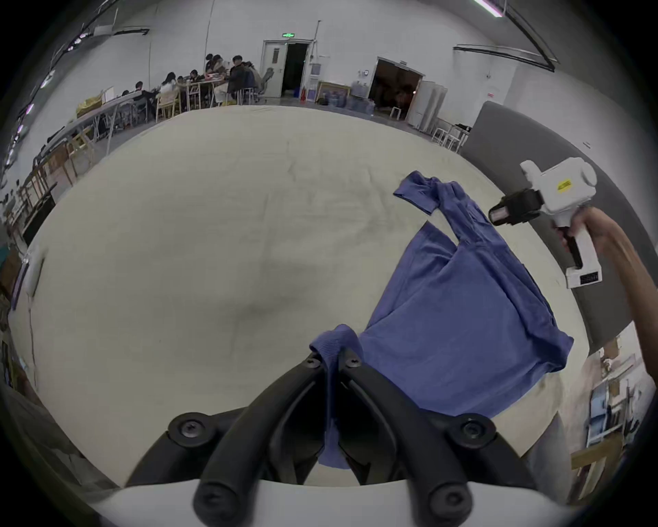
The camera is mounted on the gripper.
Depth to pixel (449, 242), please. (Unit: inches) 11.6 in from the camera.
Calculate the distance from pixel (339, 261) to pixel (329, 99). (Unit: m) About 6.362 m, straight-line.
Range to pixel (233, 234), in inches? 8.7 in from the camera.
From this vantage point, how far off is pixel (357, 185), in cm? 34.9 cm, roughly.
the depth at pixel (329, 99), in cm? Approximately 439.4 cm.
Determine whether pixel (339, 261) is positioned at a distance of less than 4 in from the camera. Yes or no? No
